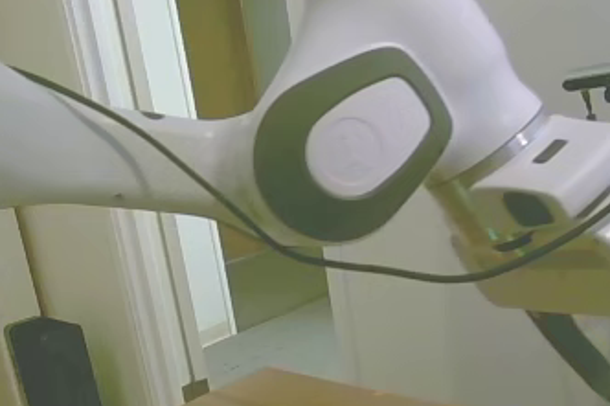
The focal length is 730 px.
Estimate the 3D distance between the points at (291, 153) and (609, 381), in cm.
31.1
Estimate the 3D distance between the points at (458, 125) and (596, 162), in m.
0.078
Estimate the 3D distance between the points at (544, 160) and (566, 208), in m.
0.037
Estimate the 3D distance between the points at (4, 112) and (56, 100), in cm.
5.4
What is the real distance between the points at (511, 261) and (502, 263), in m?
0.010
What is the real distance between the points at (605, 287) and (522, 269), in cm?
7.3
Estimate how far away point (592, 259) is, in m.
0.412
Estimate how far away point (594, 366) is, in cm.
53.5
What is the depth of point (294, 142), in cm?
36.1
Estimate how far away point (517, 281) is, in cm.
50.0
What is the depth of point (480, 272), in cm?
53.6
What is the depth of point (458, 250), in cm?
53.8
